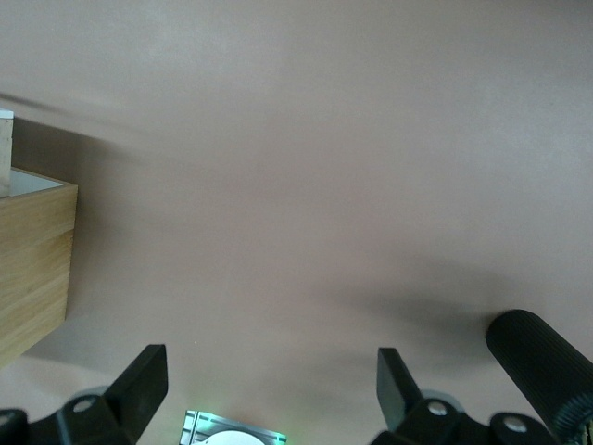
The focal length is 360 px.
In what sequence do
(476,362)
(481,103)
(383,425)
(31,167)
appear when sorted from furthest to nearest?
1. (383,425)
2. (476,362)
3. (31,167)
4. (481,103)

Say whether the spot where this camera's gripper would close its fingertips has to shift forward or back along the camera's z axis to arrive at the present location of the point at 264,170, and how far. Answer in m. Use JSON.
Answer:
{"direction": "forward", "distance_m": 0.380}

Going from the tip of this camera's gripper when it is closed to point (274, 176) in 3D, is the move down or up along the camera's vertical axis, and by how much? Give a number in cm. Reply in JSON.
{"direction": "up", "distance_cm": 13.2}

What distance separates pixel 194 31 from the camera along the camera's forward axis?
0.498 metres

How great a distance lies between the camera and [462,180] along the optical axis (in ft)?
1.739

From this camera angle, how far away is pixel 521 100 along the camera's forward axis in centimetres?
49.6

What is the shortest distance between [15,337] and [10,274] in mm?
111

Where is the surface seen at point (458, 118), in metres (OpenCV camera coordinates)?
(0.227, -0.150, 0.507)

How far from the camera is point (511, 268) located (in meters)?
0.561

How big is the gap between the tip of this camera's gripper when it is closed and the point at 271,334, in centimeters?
47.5

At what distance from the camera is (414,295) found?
22.98 inches

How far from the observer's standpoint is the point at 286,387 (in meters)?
0.647

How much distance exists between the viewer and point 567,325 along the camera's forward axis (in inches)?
22.86

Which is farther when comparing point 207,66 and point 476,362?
point 476,362

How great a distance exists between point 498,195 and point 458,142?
0.102 meters

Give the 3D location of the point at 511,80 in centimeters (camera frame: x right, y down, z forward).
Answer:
(29.4, -19.8, 49.0)

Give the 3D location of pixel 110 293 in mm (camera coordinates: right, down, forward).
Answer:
(-325, 120, 616)

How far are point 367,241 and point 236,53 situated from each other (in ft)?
1.106

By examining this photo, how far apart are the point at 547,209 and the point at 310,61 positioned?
0.412 meters

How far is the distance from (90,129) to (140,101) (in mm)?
93

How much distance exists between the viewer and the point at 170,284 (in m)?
0.605

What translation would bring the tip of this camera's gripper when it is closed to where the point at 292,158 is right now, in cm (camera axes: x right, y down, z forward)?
(0.1, -15.8, 37.3)

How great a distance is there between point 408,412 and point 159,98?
536mm

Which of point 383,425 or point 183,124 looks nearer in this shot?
point 183,124

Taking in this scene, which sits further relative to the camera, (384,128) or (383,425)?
(383,425)

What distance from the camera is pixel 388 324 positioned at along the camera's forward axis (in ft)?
1.970

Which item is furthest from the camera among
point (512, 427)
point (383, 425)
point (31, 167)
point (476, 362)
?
point (383, 425)
